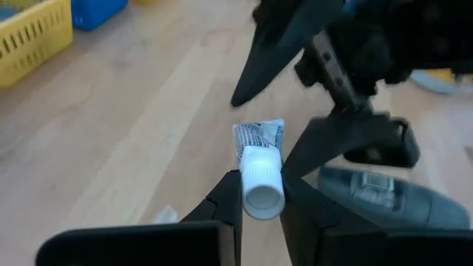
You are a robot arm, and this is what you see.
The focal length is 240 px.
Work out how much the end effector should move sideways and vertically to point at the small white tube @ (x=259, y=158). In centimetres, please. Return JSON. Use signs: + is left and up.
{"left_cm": 0.1, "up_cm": 1.2}

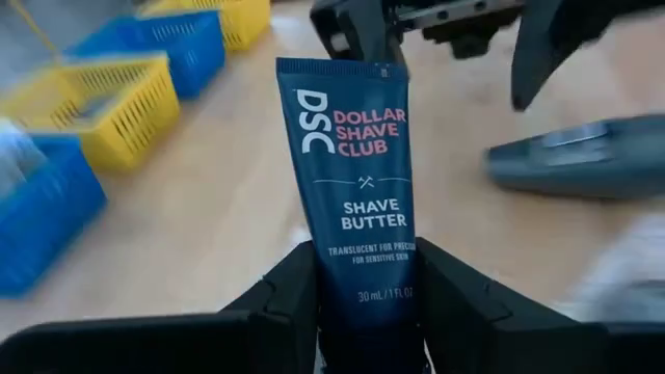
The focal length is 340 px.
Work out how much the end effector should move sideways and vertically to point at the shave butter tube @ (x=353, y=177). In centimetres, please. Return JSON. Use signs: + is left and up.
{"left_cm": 0.5, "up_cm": 3.0}

